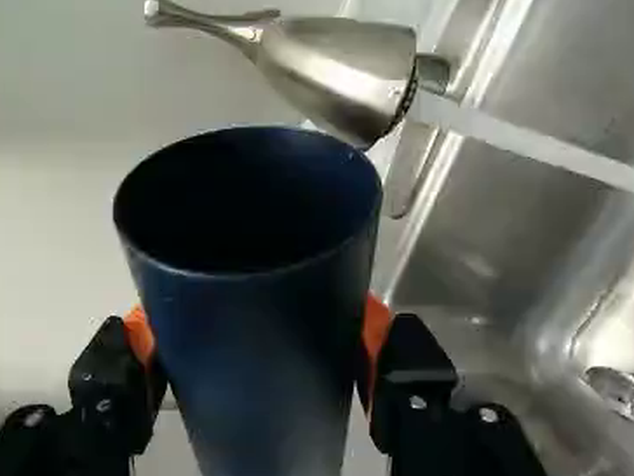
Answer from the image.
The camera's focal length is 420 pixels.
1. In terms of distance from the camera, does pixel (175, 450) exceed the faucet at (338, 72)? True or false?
True
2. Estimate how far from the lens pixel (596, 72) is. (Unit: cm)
Approx. 38.3 cm
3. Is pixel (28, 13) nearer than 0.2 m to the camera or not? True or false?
False
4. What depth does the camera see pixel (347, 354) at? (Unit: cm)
Approx. 12.6 cm
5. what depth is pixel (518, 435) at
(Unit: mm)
Approx. 124 mm
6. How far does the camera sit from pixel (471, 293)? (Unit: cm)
Approx. 46.3 cm
